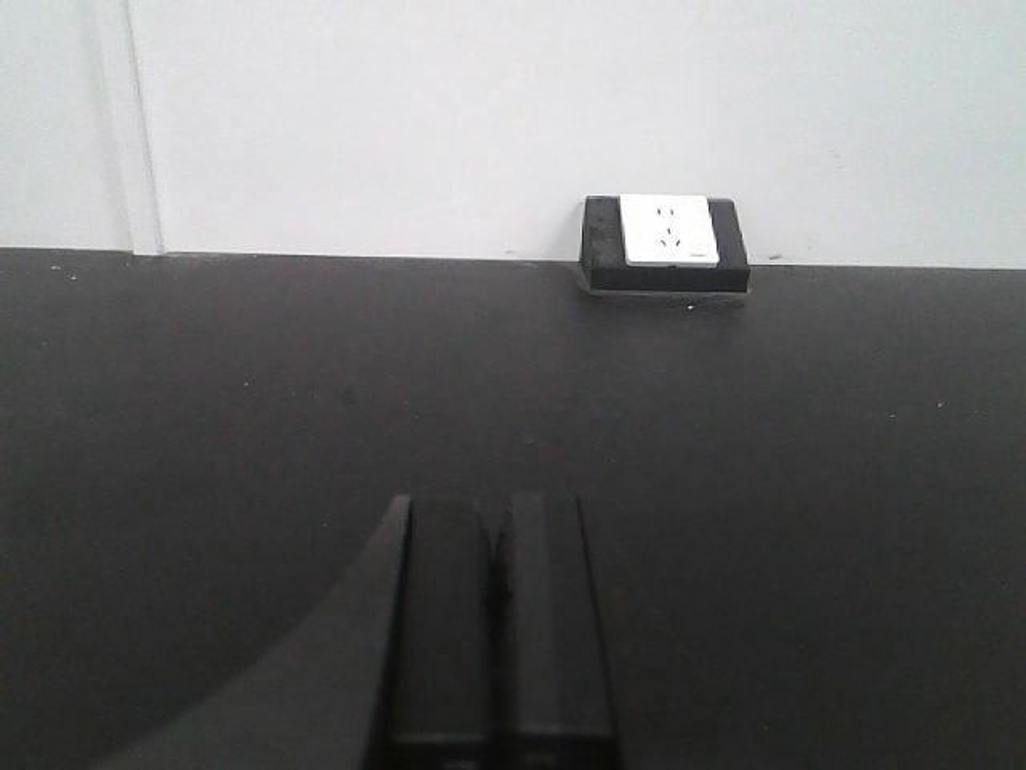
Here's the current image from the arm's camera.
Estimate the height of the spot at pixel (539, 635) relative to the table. It's 7.2 inches up.
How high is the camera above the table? It's 9.8 inches up.
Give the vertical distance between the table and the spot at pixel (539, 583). It's 7.2 inches up.
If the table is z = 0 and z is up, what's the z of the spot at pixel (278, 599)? Its height is 0.0 inches.
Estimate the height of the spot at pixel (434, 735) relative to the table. Its height is 7.2 inches.
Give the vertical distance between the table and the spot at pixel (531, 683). It's 7.2 inches up.
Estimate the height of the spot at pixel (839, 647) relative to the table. Its height is 0.0 inches.
